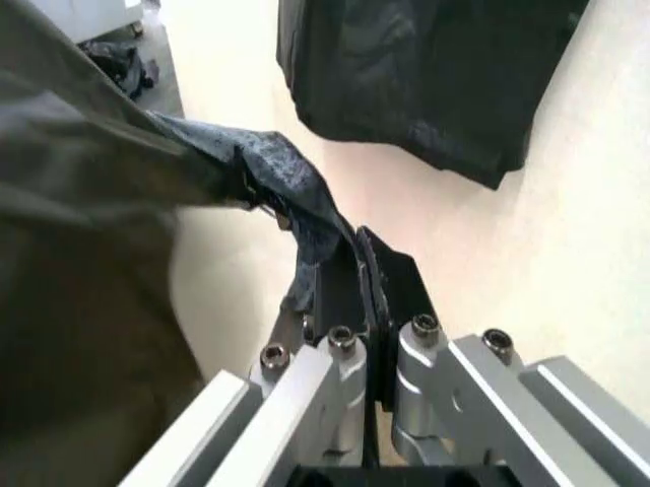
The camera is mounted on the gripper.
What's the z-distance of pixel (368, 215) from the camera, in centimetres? 50.8 cm or so.
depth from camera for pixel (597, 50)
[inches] About 9.9 in from the camera.
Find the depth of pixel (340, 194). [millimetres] Close to 532 mm.
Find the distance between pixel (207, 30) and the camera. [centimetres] Approximately 60.2 cm.
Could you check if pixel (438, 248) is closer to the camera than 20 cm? no
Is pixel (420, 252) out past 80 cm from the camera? no
